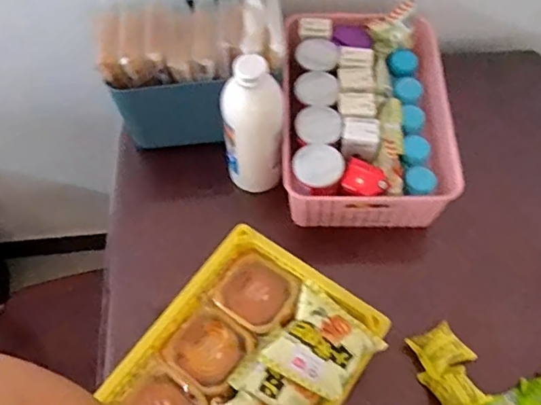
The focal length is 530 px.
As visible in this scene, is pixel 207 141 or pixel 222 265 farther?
pixel 207 141

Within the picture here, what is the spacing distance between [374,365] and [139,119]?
1.822 ft

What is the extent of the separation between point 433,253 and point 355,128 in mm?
296

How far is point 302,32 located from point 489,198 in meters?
0.40

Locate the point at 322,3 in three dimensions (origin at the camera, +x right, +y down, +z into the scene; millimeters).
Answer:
(95, -363, 968)

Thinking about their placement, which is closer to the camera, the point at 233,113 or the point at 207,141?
the point at 233,113

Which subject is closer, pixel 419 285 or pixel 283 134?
pixel 283 134

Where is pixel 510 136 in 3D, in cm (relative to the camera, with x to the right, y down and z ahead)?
(38.4, -10.6, 85.3)

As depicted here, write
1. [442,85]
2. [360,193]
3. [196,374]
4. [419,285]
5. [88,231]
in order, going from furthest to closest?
1. [88,231]
2. [419,285]
3. [442,85]
4. [360,193]
5. [196,374]

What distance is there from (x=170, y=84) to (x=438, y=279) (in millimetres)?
539

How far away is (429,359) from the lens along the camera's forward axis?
26.32 inches

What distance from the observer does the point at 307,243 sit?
36.03 inches

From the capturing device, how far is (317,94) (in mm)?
753

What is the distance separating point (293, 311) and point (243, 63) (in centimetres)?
30.2

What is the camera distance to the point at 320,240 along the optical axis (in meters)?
0.91

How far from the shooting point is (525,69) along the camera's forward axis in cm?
87.4

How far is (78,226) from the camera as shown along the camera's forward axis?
1441 millimetres

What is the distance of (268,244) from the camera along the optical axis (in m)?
0.67

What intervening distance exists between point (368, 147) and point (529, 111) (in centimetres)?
31.6

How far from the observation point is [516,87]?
0.87 metres

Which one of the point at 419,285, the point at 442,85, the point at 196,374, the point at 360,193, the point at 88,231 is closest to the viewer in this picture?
the point at 196,374

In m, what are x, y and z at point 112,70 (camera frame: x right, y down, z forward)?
(-0.211, -0.176, 0.710)

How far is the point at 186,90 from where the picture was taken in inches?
29.39
